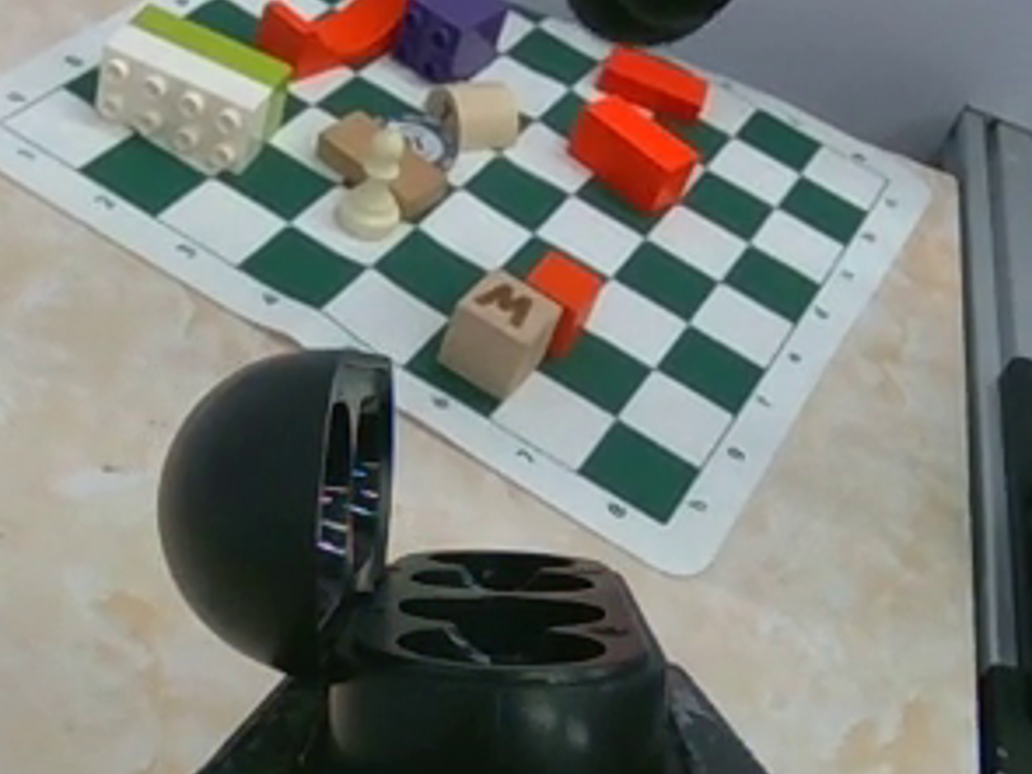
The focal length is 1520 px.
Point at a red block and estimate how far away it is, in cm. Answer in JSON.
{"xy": [634, 155], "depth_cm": 66.2}
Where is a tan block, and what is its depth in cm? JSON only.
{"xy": [502, 327], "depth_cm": 54.1}
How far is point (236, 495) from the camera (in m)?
0.103
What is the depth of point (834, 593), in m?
0.542
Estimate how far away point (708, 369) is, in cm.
60.4
